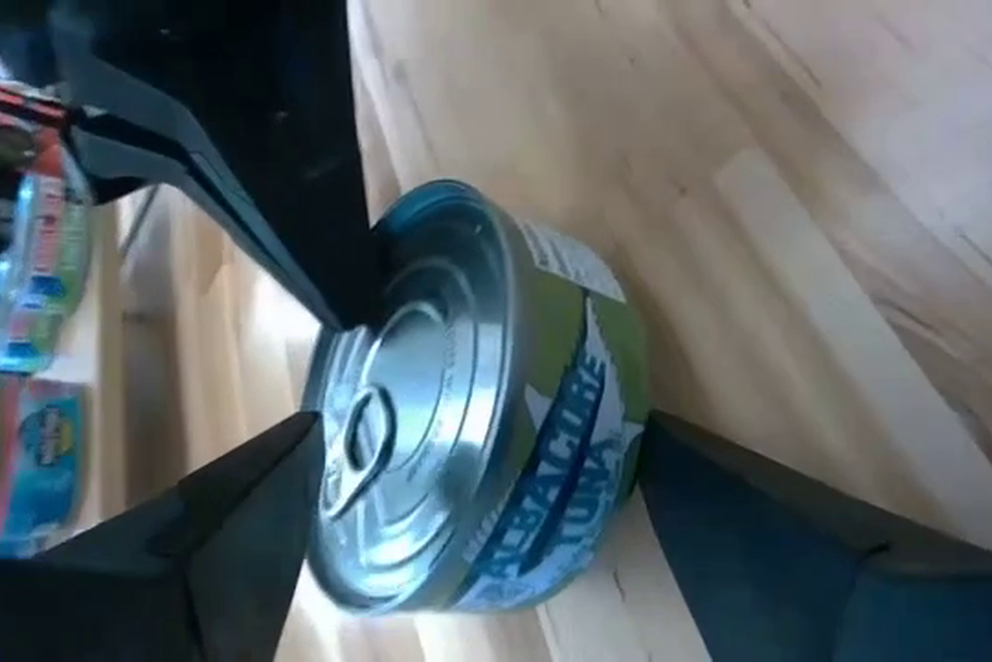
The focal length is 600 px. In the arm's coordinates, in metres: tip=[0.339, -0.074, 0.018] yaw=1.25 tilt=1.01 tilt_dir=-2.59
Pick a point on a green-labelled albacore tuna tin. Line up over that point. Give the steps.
Green-labelled albacore tuna tin: at (478, 396)
Going straight down, the gripper lands at: (487, 439)
Gap right in the picture ≈ 0.013 m
Gap up in the picture ≈ 0.006 m
Picture right, in the arm's axes = (cos(yaw), sin(yaw)) = (cos(1.25), sin(1.25)) = (0.315, 0.949)
Picture up, in the arm's axes = (-sin(yaw), cos(yaw)) = (-0.949, 0.315)
Move = gap right * picture right + gap up * picture up = 0.013 * (0.315, 0.949) + 0.006 * (-0.949, 0.315) = (-0.002, 0.014) m
Goal = tip + move = (0.339, -0.074) + (-0.002, 0.014) = (0.337, -0.060) m
Distance to move = sqrt((-0.002)^2 + 0.014^2) = 0.014 m
Lined up already (within 0.02 m)? 0.014 < 0.02, so yes
